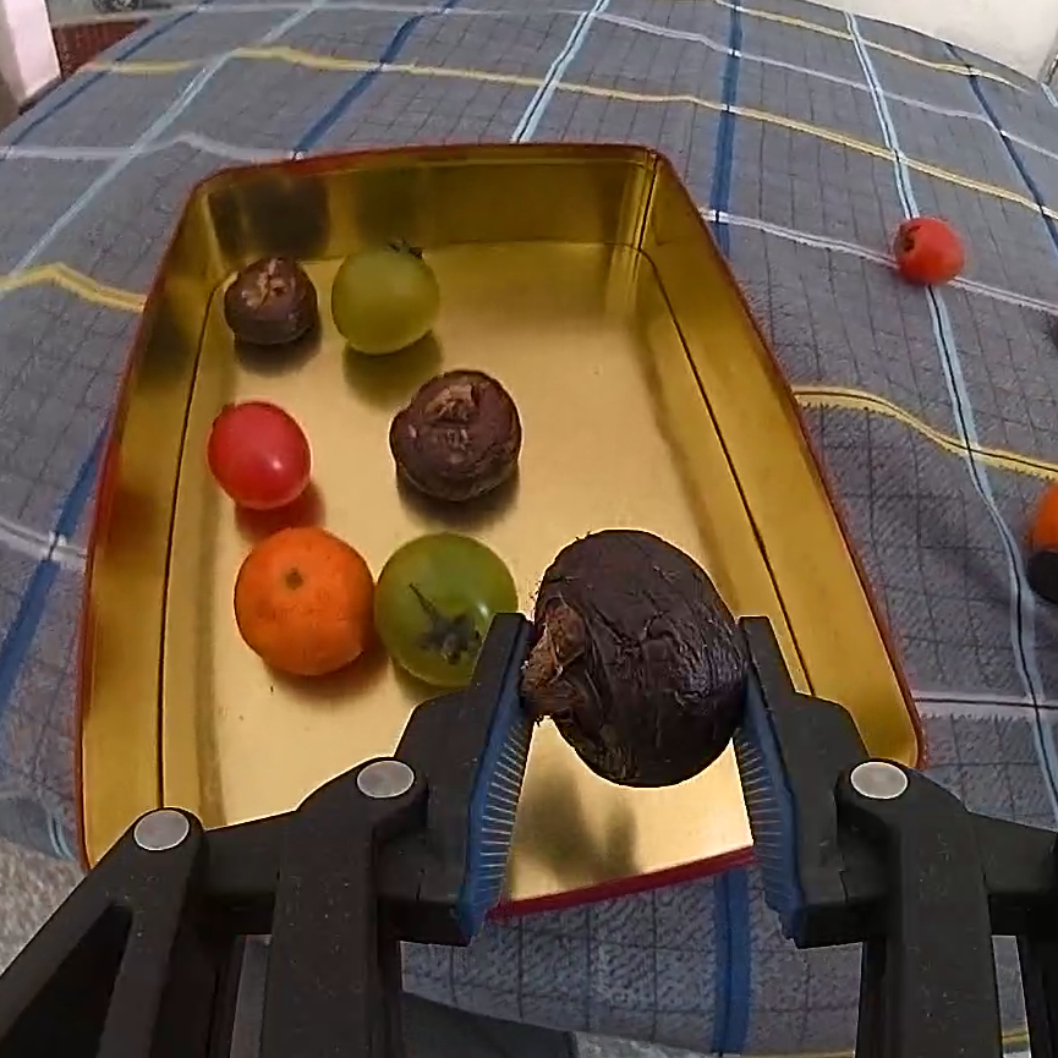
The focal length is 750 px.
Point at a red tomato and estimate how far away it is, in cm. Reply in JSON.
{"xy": [259, 454], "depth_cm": 18.8}
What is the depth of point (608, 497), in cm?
23.0
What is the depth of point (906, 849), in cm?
6.3
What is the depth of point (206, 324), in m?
0.237
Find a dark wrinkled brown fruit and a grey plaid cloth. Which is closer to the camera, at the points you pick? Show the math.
Dark wrinkled brown fruit: pixel (634, 663), depth ≈ 9.7 cm
Grey plaid cloth: pixel (1, 311), depth ≈ 23.1 cm
Depths: 9.7 < 23.1
Closer to the camera: dark wrinkled brown fruit
